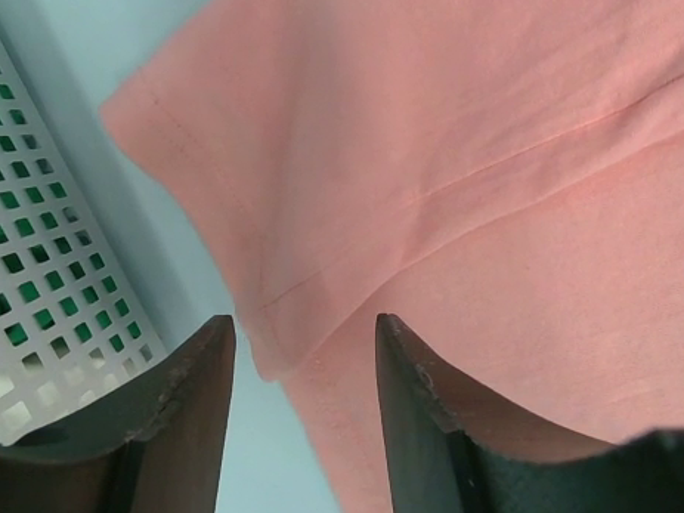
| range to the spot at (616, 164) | 168 millimeters |
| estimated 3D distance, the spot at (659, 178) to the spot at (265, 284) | 129 millimeters |
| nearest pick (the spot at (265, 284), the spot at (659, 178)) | the spot at (659, 178) |
